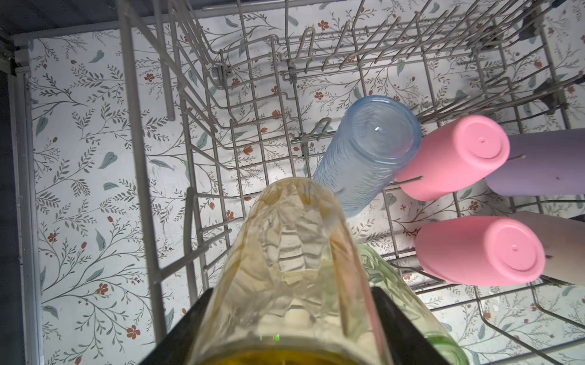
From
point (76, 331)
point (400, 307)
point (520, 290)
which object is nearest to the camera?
point (400, 307)

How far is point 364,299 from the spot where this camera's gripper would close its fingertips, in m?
0.033

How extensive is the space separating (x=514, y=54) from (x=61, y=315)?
2.841 feet

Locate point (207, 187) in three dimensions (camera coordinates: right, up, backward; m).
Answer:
(-0.137, -0.007, -0.330)

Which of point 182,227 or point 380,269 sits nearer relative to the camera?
point 380,269

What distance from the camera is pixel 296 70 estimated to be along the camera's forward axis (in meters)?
0.315

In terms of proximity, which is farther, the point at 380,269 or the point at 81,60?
the point at 81,60

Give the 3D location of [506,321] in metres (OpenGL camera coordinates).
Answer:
(0.347, -0.211, -0.332)

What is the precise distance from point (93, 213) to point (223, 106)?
254 mm

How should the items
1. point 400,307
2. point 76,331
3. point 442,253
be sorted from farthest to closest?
point 76,331 > point 442,253 > point 400,307

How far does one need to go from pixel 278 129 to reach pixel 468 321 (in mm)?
424

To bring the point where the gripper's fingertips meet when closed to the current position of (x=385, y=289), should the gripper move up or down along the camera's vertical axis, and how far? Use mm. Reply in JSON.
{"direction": "down", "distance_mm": 44}

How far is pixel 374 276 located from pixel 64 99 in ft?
1.703

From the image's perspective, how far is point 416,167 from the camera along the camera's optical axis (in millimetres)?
255

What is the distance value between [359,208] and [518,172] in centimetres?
21.4

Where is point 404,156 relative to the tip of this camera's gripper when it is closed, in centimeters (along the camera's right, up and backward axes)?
(9.1, 7.1, -7.1)

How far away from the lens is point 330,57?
35.4cm

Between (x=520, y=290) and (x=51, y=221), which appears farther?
(x=520, y=290)

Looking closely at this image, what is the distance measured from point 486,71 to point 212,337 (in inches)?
21.75

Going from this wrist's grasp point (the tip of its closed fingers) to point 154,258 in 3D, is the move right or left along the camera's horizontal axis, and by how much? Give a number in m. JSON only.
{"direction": "left", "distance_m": 0.061}

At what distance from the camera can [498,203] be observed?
353 millimetres

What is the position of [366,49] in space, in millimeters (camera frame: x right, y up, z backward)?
(129, 220, -361)

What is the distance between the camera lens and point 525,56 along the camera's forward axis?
0.390m

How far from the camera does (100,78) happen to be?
13.33 inches

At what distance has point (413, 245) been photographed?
1.108 ft

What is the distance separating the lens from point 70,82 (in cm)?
33.6

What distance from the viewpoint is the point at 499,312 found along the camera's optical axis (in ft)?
1.092
